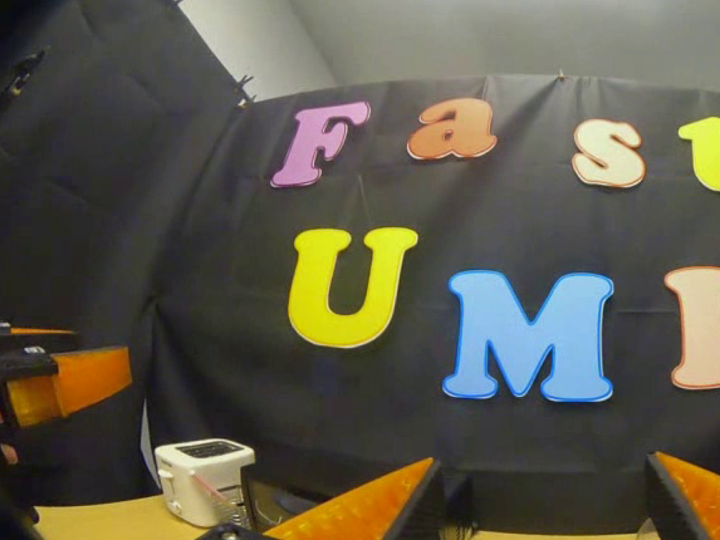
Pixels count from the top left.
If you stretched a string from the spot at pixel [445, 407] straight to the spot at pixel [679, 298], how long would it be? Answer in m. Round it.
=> 0.54 m
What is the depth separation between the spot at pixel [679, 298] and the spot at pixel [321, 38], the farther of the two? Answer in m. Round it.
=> Close to 1.62 m.
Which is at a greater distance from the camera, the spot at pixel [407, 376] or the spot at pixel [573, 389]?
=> Looks like the spot at pixel [407, 376].
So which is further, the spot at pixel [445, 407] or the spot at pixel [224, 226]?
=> The spot at pixel [224, 226], I'd say.
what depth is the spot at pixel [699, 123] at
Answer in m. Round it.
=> The spot at pixel [699, 123] sits about 0.71 m away.
